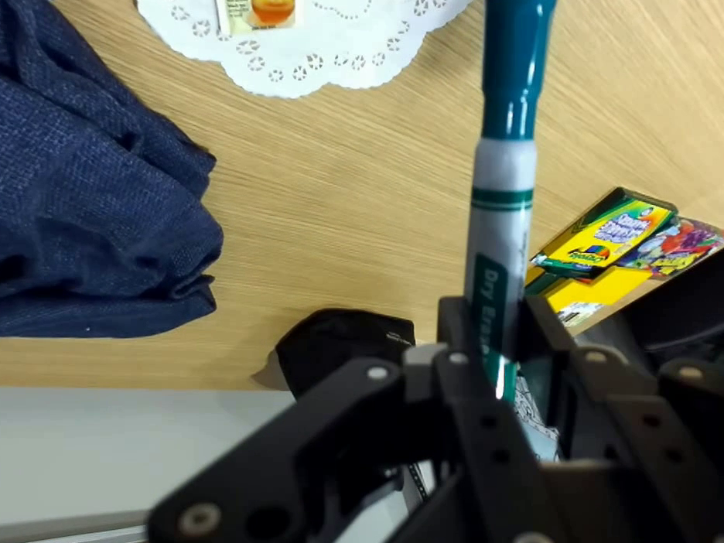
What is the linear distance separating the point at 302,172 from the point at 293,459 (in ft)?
1.498

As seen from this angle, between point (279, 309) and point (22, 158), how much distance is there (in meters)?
0.406

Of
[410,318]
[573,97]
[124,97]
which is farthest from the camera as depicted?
[410,318]

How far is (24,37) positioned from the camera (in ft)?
1.074

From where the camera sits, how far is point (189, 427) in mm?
897

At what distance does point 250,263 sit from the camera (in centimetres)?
64.0

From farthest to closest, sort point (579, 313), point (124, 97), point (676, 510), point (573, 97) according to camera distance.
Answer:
point (579, 313)
point (573, 97)
point (124, 97)
point (676, 510)

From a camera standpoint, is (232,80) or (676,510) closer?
(676,510)

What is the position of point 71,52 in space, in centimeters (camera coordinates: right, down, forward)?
(-17.4, -13.2, 34.9)

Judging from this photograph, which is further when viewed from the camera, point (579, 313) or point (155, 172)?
point (579, 313)

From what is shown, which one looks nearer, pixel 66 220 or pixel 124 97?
pixel 124 97

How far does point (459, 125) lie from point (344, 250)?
0.694 ft

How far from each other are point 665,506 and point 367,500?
60 millimetres

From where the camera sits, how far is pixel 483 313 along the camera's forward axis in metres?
0.158

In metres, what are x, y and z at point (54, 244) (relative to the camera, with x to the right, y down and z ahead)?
(-0.251, -0.022, 0.477)

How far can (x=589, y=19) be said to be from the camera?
461mm

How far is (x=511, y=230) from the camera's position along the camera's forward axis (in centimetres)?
14.8

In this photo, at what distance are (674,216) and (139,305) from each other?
746 millimetres

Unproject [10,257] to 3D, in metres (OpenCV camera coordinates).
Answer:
(-0.288, -0.012, 0.481)

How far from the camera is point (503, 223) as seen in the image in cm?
14.7

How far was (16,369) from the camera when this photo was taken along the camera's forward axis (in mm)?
710

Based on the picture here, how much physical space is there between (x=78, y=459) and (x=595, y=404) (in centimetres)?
83.0

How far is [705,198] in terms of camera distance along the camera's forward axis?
845 millimetres
